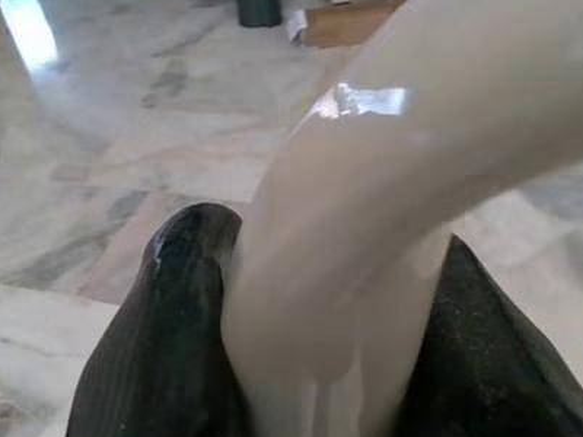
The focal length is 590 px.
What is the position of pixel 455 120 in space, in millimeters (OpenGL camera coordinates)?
(19, 11, -71)

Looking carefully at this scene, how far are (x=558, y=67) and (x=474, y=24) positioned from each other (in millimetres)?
11

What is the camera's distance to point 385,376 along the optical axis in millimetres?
64

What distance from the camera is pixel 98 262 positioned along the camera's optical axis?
1093 mm

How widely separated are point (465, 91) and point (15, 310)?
3.578 ft

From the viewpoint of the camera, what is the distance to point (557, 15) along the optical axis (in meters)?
0.065

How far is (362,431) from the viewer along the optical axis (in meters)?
0.069

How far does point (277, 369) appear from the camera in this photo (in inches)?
2.40

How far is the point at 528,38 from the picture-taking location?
0.067 m

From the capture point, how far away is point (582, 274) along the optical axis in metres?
1.024

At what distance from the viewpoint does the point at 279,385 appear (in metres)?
0.062

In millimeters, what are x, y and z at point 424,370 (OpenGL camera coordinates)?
(15, -17, -68)

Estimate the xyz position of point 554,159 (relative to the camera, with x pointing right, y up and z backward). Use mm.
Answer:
(31, 7, -73)

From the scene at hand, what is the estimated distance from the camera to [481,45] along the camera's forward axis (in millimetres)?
69
